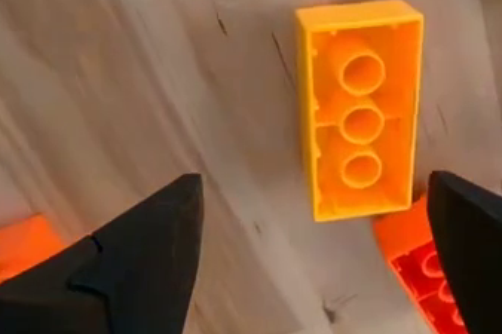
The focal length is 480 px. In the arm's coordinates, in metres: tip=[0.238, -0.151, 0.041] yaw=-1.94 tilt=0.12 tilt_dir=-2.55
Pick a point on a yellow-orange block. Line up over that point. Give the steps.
Yellow-orange block: at (360, 39)
Where the gripper would land: (288, 98)
Offset right in the picture: about 0.018 m
Offset up in the picture: about 0.024 m
Picture right, in the arm's axes = (cos(yaw), sin(yaw)) = (cos(-1.94), sin(-1.94)) = (-0.361, -0.933)
Picture up, in the arm's axes = (-sin(yaw), cos(yaw)) = (0.933, -0.361)
Move = offset right * picture right + offset up * picture up = 0.018 * (-0.361, -0.933) + 0.024 * (0.933, -0.361) = (0.016, -0.025) m
Goal = tip + move = (0.238, -0.151) + (0.016, -0.025) = (0.254, -0.176) m
Length of the move = sqrt(0.016^2 + (-0.025)^2) = 0.030 m
Already lined up (within 0.02 m)? 0.030 >= 0.02, so no
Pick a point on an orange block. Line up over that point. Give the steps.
Orange block: at (0, 254)
Where the gripper would land: (288, 98)
Offset right in the picture: about -0.095 m
Offset up in the picture: about -0.043 m
Picture right, in the arm's axes = (cos(yaw), sin(yaw)) = (cos(-1.94), sin(-1.94)) = (-0.361, -0.933)
Picture up, in the arm's axes = (-sin(yaw), cos(yaw)) = (0.933, -0.361)
Move = offset right * picture right + offset up * picture up = -0.095 * (-0.361, -0.933) + (-0.043) * (0.933, -0.361) = (-0.006, 0.104) m
Goal = tip + move = (0.238, -0.151) + (-0.006, 0.104) = (0.232, -0.047) m
Length of the move = sqrt((-0.006)^2 + 0.104^2) = 0.104 m
Already lined up (within 0.02 m)? 0.104 >= 0.02, so no
